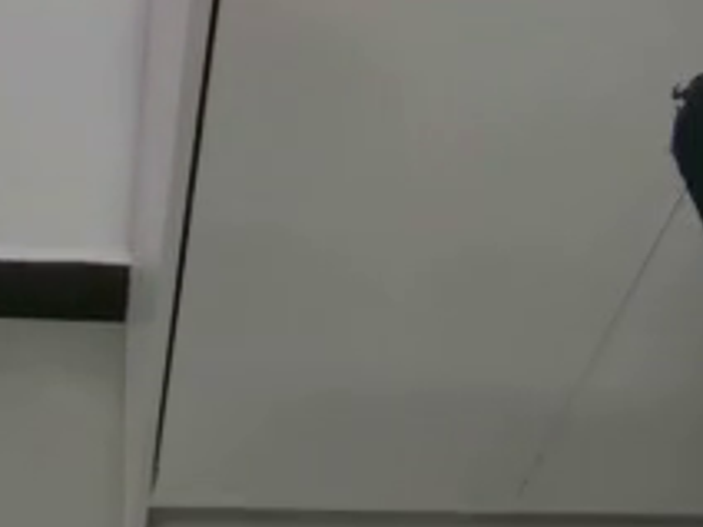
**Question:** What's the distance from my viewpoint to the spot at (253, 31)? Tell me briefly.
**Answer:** It's 48.5 centimetres away.

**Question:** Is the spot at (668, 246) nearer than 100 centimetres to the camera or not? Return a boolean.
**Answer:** True

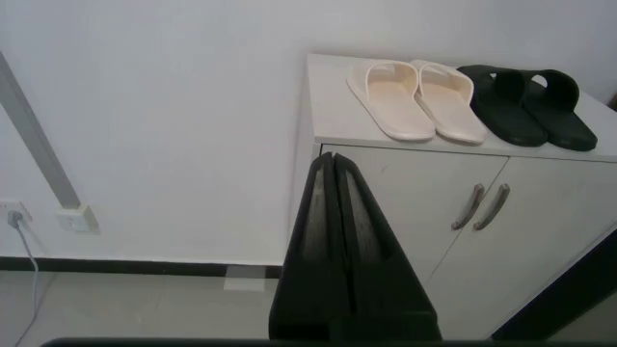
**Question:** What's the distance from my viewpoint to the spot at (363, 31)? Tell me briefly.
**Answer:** It's 63.0 centimetres away.

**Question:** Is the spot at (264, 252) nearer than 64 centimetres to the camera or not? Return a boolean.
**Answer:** False

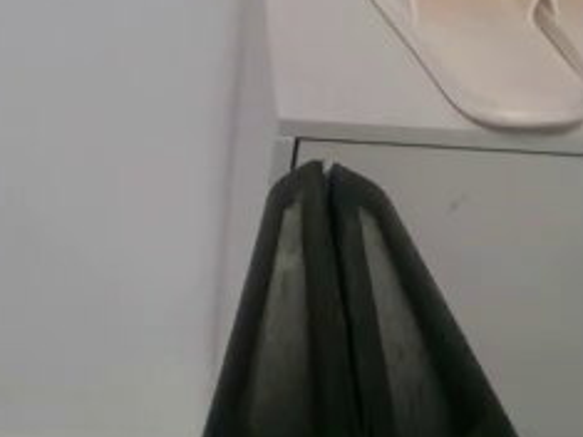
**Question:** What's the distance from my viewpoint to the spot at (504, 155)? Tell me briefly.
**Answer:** It's 43.0 centimetres away.

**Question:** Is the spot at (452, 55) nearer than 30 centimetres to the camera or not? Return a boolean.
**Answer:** False

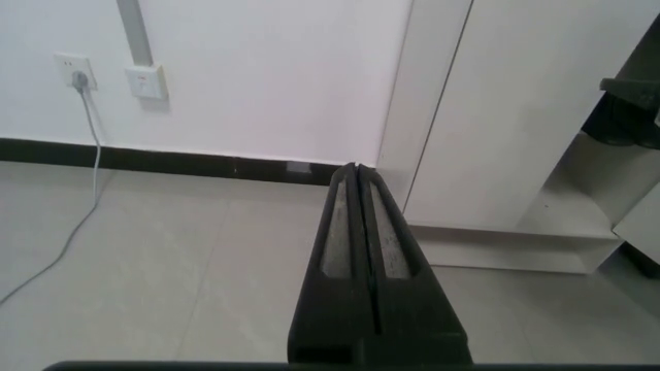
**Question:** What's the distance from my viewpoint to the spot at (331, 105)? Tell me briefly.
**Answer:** It's 87.0 centimetres away.

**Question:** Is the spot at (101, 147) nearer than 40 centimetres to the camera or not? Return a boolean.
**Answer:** False

